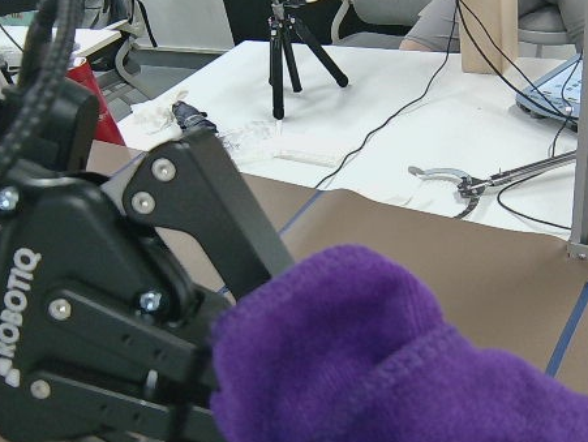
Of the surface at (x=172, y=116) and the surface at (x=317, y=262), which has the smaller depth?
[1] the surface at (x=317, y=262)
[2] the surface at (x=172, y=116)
[1]
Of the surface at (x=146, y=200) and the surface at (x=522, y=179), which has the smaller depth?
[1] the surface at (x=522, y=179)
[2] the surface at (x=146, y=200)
[2]
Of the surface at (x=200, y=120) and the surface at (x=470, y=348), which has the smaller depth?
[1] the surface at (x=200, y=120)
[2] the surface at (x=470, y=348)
[2]
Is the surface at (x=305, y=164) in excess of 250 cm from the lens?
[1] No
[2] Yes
[1]
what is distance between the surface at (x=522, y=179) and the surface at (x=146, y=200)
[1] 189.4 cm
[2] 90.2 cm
[2]
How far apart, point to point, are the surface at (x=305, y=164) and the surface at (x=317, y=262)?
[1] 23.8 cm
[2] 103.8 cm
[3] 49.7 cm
[2]
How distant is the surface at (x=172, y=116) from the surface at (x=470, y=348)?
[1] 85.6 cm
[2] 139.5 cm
[2]
